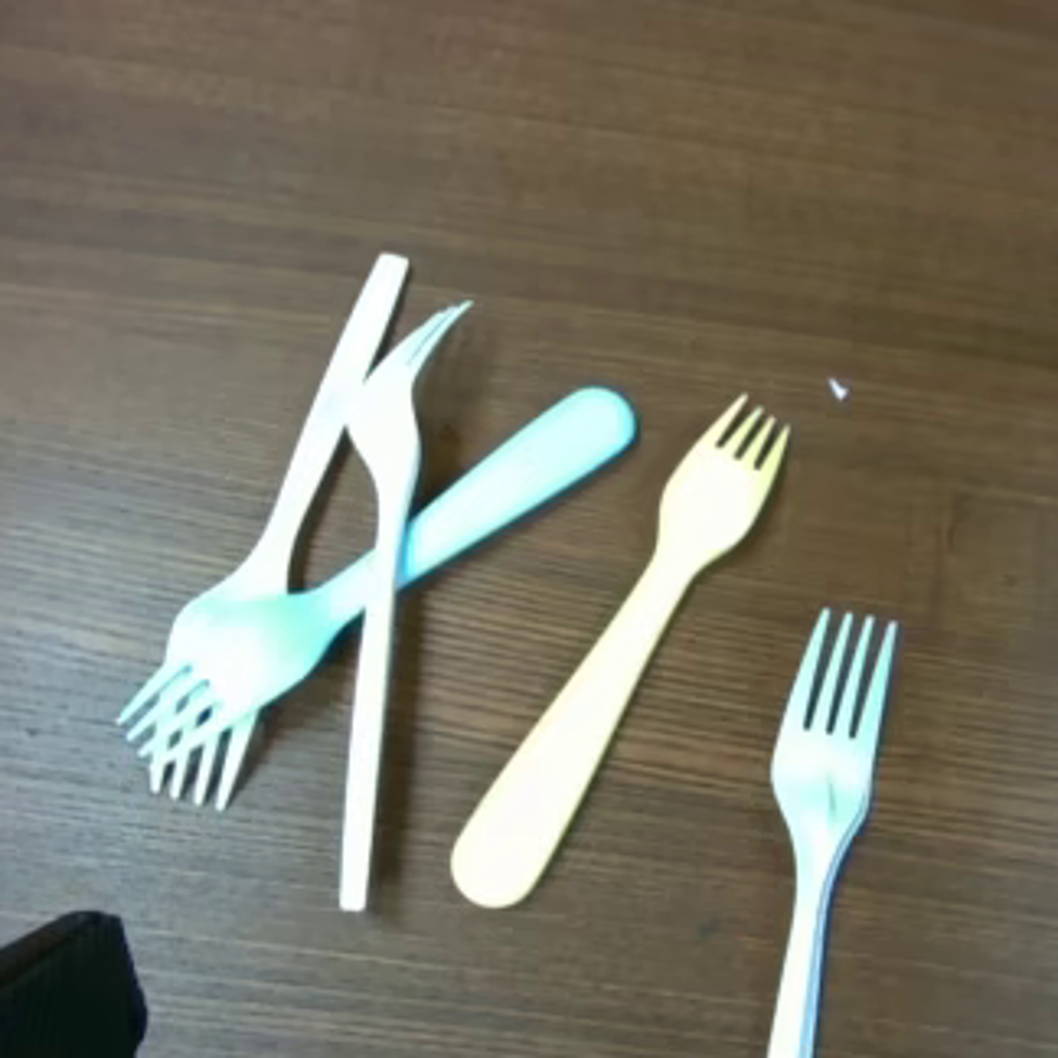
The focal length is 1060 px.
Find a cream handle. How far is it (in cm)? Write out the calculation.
Location: (517, 827)
Edge pixels: (474, 902), (668, 562)
Size in the image = sqrt((668 - 474)^2 + (902 - 562)^2) = 391 px
Physical size: about 10.3 cm
Depth = focal length * physical size / size in the image = 1060 * 10.3 / 391 = 27.9 cm
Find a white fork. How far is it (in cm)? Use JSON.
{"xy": [827, 736], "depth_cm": 28.2}
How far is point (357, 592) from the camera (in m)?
0.277
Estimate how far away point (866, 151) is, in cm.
35.1
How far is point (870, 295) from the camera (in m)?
0.333
